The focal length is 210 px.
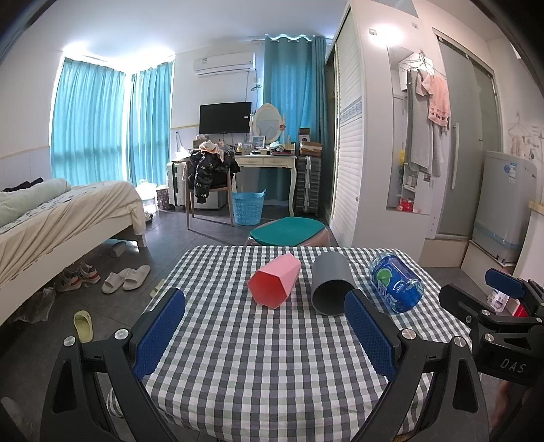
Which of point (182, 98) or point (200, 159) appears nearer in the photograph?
point (200, 159)

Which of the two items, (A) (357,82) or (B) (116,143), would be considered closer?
(A) (357,82)

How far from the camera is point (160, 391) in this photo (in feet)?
0.542

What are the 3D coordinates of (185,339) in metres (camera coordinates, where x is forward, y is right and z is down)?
(0.248, -0.109, 0.147)

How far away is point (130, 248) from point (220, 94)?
2336mm

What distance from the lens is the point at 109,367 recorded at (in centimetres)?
4.4

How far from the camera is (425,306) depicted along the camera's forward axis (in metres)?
0.291

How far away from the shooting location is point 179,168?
247.8 cm

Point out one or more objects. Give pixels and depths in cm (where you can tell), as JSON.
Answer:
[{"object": "grey round cup", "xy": [330, 284]}, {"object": "pink faceted cup", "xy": [274, 282], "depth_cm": 30.7}]

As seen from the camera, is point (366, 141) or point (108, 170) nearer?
point (366, 141)

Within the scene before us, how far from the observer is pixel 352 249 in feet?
1.657

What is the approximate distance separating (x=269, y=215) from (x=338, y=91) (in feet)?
5.304

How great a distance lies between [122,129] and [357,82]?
11.680ft

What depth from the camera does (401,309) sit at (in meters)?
0.281

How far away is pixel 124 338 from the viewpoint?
0.060 m

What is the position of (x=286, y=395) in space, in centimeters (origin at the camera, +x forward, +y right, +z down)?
(17.7, 2.4, 17.8)

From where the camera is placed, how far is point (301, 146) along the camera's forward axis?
7.457 feet

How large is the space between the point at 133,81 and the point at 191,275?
417.7 centimetres
